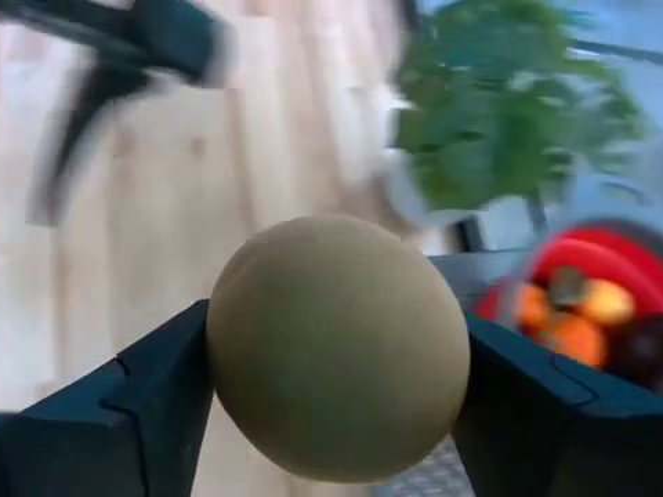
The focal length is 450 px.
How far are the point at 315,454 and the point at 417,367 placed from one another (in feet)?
0.077

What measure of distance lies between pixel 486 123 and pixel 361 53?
282 millimetres

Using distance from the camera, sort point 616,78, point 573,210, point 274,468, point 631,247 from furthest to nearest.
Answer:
point 274,468
point 616,78
point 631,247
point 573,210

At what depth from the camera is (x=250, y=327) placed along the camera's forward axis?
78 millimetres

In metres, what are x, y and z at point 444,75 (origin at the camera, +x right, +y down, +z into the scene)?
(0.078, -0.121, 0.322)

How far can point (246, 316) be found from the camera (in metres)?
0.079

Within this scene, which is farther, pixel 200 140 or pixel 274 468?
pixel 200 140

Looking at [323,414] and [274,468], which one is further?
[274,468]

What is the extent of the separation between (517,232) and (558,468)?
1.632 feet

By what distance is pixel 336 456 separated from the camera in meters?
0.078

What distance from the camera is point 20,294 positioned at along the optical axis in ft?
1.077

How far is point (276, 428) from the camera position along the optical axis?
0.078 m

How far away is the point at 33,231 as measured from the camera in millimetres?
344

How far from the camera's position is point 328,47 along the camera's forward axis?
52.1cm

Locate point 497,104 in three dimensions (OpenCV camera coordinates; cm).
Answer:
(10.8, -9.5, 30.6)

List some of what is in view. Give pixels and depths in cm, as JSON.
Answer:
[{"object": "olive-brown kiwi", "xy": [337, 344], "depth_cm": 7.6}]

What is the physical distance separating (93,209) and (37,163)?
0.198 ft

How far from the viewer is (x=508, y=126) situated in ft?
1.004
